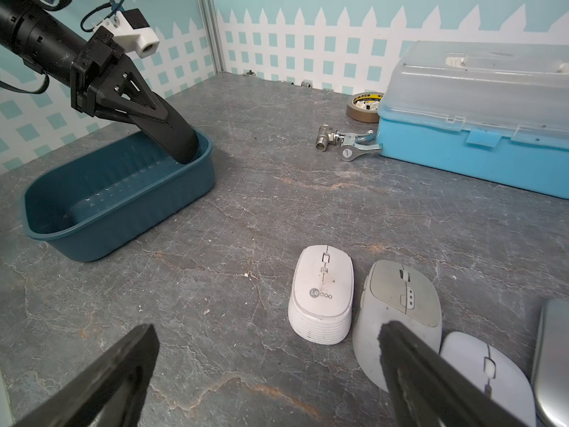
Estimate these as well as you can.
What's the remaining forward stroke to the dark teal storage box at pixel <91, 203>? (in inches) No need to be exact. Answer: 11
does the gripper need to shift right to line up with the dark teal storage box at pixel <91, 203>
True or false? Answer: False.
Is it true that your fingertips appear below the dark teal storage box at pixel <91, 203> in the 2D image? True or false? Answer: True.
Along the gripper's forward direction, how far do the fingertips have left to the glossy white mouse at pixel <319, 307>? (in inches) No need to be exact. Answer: 4
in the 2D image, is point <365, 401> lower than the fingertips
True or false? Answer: True.
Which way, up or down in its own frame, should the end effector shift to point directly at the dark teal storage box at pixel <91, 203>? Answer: down
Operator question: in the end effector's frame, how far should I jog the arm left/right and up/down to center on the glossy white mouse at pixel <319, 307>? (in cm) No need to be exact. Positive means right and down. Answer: 4, 8
